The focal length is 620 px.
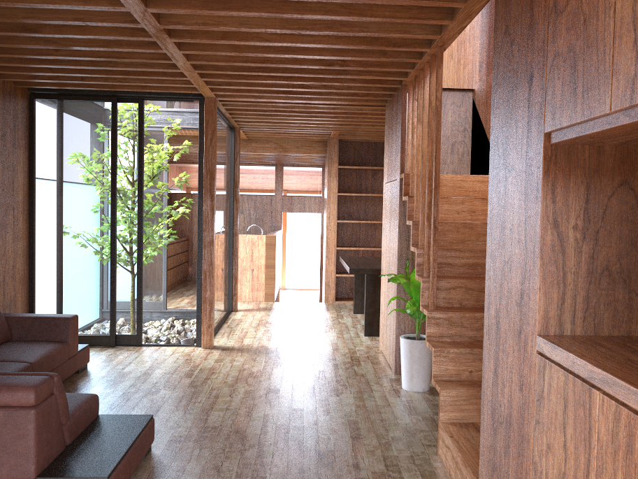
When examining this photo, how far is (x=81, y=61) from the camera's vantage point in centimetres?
453

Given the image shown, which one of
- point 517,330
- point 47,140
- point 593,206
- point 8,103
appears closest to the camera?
point 593,206

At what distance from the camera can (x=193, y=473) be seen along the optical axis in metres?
3.05

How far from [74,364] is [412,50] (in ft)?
10.8

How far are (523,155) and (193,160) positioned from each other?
930 centimetres

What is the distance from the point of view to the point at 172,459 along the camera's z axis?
321cm

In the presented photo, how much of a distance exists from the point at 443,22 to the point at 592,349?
207 centimetres

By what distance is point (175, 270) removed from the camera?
9923 mm

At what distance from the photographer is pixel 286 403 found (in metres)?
4.17

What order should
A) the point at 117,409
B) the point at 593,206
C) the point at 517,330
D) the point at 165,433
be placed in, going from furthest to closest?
the point at 117,409
the point at 165,433
the point at 517,330
the point at 593,206

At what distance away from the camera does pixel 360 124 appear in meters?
7.30

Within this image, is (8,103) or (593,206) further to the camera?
(8,103)

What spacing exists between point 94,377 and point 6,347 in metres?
0.69

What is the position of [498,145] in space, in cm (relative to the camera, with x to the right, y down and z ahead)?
(70, -37, 239)

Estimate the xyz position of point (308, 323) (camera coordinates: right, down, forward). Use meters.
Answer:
(-0.12, 0.96, 7.11)

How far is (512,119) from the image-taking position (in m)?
2.23

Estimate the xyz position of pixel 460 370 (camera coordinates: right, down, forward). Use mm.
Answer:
(804, 747, 3502)

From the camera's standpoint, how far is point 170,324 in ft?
24.0

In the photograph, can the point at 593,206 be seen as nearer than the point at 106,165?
Yes

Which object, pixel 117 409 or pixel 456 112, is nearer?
pixel 117 409

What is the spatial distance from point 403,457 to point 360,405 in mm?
893

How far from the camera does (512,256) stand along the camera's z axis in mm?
2201

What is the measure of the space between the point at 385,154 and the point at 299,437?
301cm
